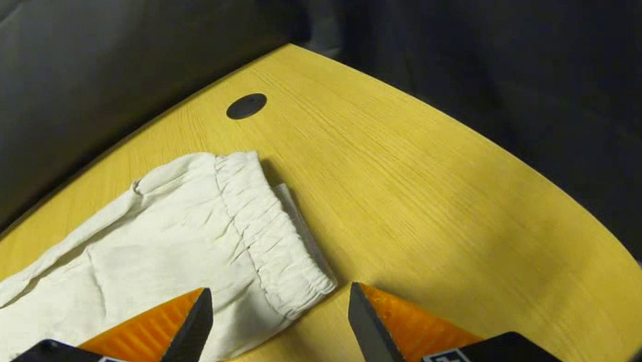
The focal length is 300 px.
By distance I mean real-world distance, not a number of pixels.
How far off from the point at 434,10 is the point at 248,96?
0.315 m

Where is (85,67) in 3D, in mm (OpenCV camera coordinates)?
(-298, -167, 263)

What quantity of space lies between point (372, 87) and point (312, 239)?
198mm

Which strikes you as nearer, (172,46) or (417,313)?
(417,313)

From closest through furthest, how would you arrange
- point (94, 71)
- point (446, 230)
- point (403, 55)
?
point (446, 230), point (94, 71), point (403, 55)

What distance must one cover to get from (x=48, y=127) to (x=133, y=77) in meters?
0.156

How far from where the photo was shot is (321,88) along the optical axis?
1.052ft

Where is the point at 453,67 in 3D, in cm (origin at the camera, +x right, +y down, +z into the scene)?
(22.4, -20.2, 41.4)

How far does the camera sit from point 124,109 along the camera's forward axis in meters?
0.342

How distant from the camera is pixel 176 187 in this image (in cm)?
24.7

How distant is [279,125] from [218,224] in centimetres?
13.6

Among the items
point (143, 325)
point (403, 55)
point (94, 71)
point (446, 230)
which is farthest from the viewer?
point (403, 55)

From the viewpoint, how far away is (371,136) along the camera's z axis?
0.826 ft

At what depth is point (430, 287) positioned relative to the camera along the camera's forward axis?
0.155 m

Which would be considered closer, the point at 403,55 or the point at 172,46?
the point at 172,46

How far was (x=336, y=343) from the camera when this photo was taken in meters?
0.148

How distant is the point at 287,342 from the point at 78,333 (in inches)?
7.72

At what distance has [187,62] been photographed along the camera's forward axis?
353 mm

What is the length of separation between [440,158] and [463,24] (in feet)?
0.954

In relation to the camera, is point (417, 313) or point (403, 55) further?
point (403, 55)

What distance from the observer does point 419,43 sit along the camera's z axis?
1.378 feet

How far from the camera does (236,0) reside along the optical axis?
1.078 ft

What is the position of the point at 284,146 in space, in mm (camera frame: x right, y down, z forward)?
(-33, -36, 270)
